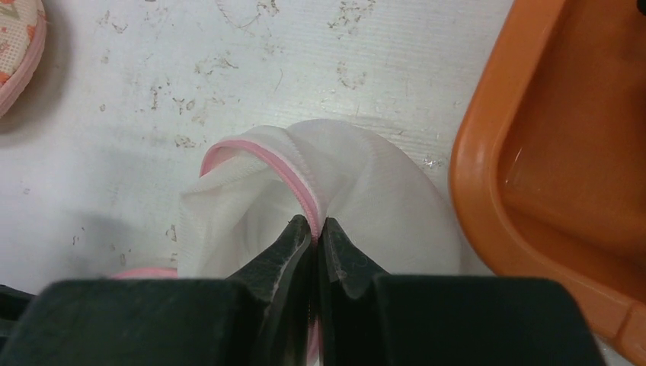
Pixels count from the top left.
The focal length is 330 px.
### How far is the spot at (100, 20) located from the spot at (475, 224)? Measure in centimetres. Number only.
37.7

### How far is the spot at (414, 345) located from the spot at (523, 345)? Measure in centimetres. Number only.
1.0

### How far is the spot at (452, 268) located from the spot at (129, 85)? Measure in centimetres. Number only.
31.4

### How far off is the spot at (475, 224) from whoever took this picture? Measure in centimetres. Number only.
12.2

